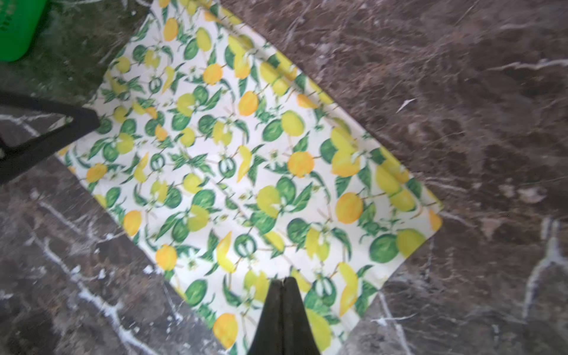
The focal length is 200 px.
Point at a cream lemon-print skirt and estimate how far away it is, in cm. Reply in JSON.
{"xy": [245, 182], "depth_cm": 18.9}
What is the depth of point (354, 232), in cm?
16.3
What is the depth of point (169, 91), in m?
0.224
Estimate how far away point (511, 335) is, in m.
0.143
